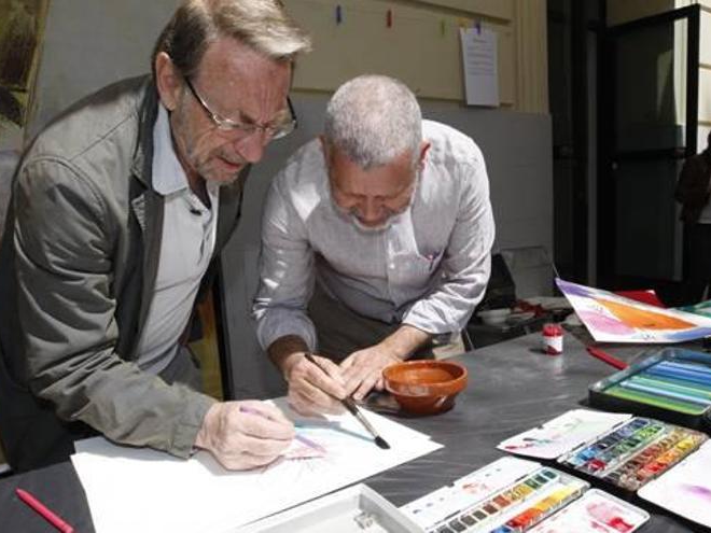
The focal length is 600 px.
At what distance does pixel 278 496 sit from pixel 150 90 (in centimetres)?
77

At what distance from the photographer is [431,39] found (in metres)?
3.32

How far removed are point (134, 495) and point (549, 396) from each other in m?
0.70

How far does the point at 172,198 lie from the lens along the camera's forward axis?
1.16 meters

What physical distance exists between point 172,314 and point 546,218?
10.6 ft

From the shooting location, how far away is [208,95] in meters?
1.03

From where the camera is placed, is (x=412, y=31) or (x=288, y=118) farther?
(x=412, y=31)

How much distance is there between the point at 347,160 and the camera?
119cm

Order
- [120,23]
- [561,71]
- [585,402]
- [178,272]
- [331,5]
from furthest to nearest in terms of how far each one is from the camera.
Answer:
[561,71] → [331,5] → [120,23] → [178,272] → [585,402]

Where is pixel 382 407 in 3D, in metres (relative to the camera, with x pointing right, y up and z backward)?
(0.05, -0.25, -1.08)

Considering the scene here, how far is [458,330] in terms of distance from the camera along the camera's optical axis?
153 centimetres

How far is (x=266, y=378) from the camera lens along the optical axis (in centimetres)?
285

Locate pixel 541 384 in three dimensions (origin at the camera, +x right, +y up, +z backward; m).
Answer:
(0.36, -0.23, -1.14)

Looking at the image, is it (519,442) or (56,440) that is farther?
(56,440)

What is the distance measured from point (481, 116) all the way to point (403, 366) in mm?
2764

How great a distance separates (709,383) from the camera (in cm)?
100

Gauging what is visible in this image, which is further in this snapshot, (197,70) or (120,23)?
(120,23)

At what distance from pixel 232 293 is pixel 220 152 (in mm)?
1695

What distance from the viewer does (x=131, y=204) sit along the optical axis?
1039mm

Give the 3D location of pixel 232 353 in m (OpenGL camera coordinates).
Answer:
(-0.56, -0.39, -2.75)

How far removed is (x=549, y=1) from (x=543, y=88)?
39.5 inches

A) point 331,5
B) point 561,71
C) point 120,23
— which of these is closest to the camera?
point 120,23

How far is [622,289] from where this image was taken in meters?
5.00
